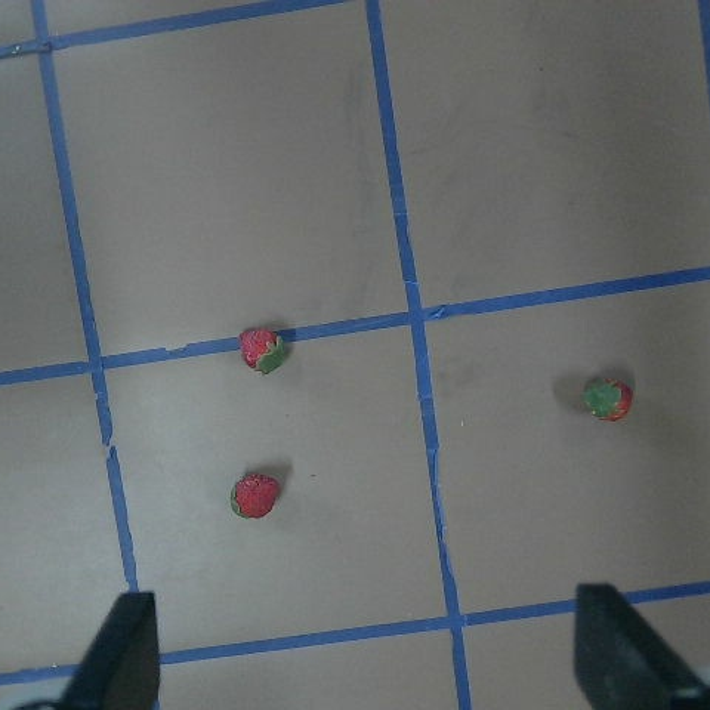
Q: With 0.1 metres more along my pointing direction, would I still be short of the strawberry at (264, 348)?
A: Yes
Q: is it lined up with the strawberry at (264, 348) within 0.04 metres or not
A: No
